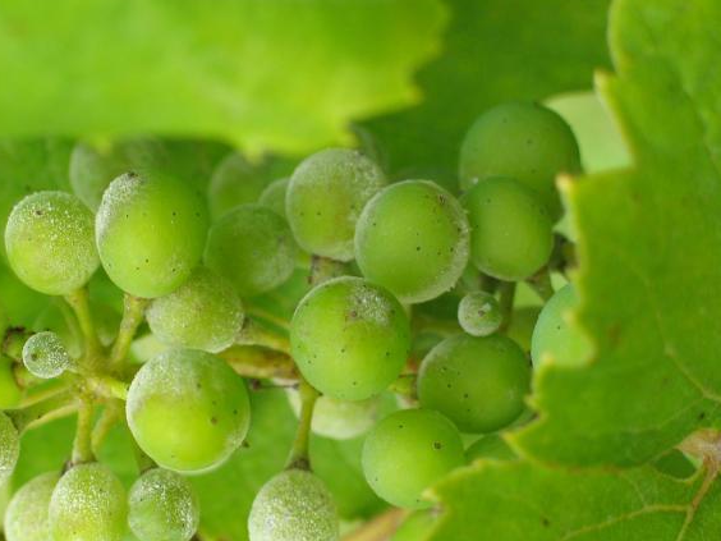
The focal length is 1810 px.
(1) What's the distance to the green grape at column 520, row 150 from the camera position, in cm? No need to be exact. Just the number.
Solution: 17
